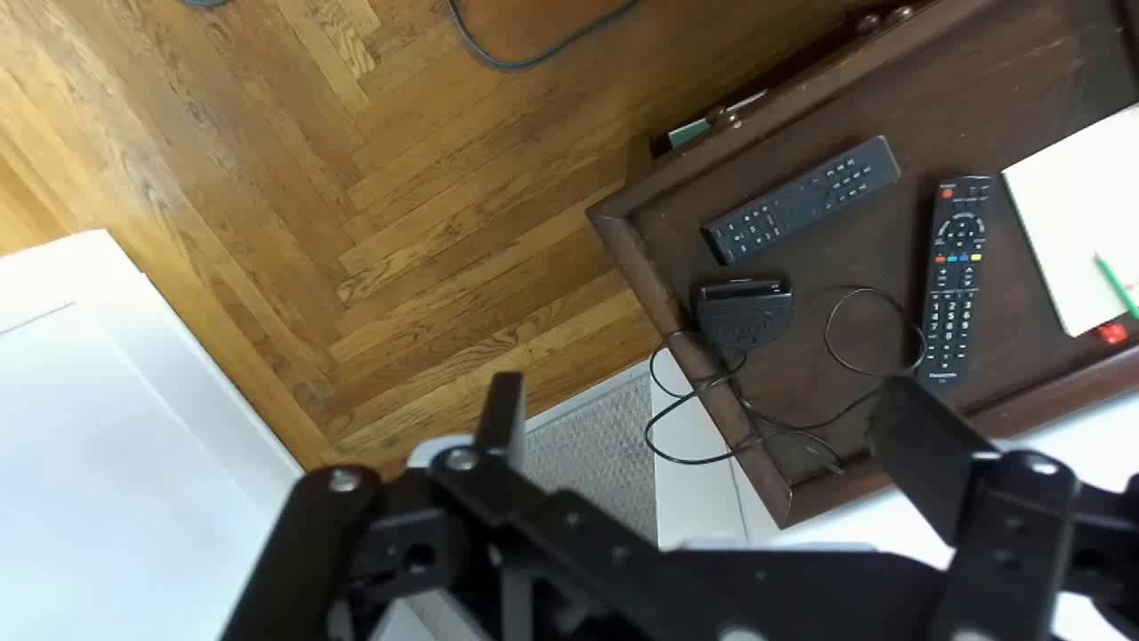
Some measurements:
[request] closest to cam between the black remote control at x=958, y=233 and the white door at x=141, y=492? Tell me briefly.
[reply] The black remote control is in front.
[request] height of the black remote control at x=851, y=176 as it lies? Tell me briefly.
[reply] It stands 0.026 m high.
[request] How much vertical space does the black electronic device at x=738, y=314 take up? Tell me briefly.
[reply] It's 0.039 m tall.
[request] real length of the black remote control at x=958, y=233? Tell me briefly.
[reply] It comes to about 0.209 m.
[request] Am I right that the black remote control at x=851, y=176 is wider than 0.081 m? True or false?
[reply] false
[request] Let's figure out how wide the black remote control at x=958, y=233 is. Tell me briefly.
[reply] roughly 0.047 m
